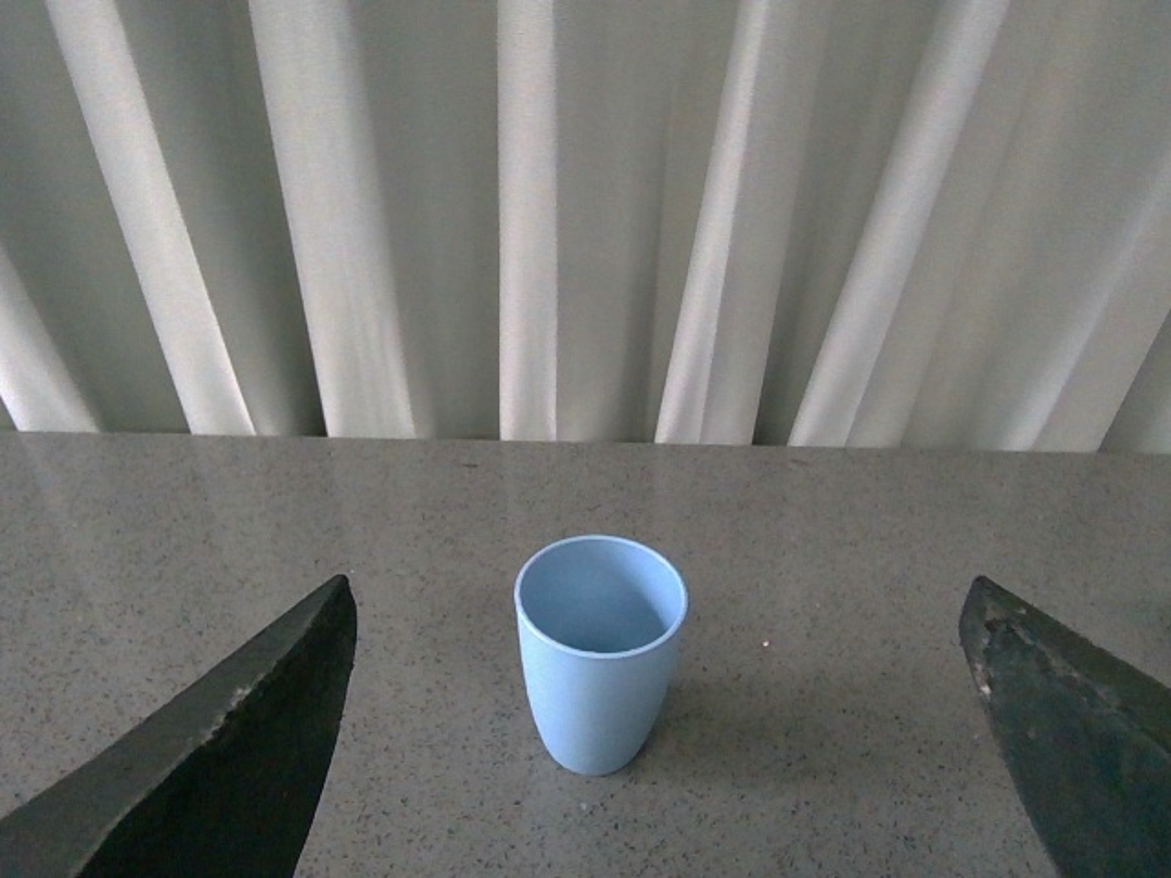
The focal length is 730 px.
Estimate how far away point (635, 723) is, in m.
0.345
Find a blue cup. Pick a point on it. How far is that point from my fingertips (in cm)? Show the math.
Where the fingertips would meet: at (649, 604), depth ≈ 10.2 cm
Blue cup: at (599, 599), depth ≈ 38.7 cm
Forward = object depth − fingertip depth = 38.7 − 10.2 = 28.5 cm
Right of the fingertips ≈ -0.1 cm
Down from the fingertips ≈ 5.7 cm
Total distance = √(forward² + right² + down²) = √(28.5² + (-0.1)² + 5.7²) = 29.1 cm
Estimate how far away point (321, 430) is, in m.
0.692
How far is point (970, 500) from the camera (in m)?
0.599
